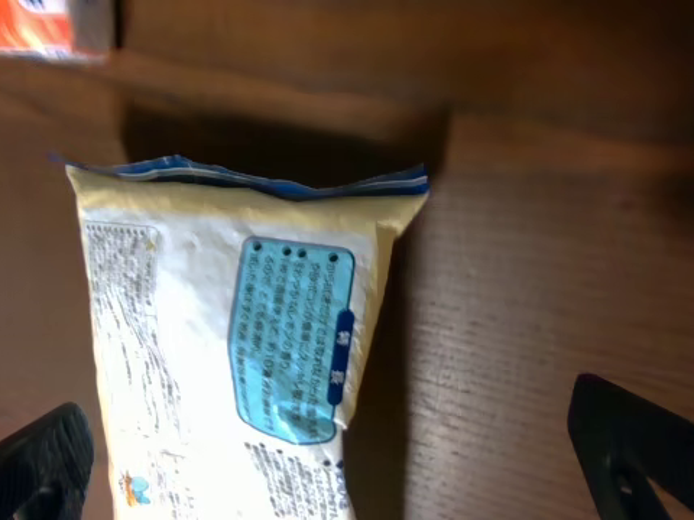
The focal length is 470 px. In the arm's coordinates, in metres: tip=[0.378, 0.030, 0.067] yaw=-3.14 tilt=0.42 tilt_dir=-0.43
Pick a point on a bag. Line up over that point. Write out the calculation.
Bag: at (237, 260)
Going straight down, the gripper lands at: (379, 337)
Offset right in the picture ≈ -0.041 m
Offset up in the picture ≈ 0.022 m
Picture right, in the arm's axes = (cos(yaw), sin(yaw)) = (cos(-3.14), sin(-3.14)) = (-1.000, -0.002)
Picture up, in the arm's axes = (-sin(yaw), cos(yaw)) = (0.002, -1.000)
Move = offset right · picture right + offset up · picture up = -0.041 · (-1.000, -0.002) + 0.022 · (0.002, -1.000) = (0.041, -0.022) m
Goal = tip + move = (0.378, 0.030) + (0.041, -0.022) = (0.419, 0.008) m
Distance to move = √(0.041² + (-0.022)²) = 0.047 m
Lined up before moving (within 0.02 m)? 0.047 ≥ 0.02, so no
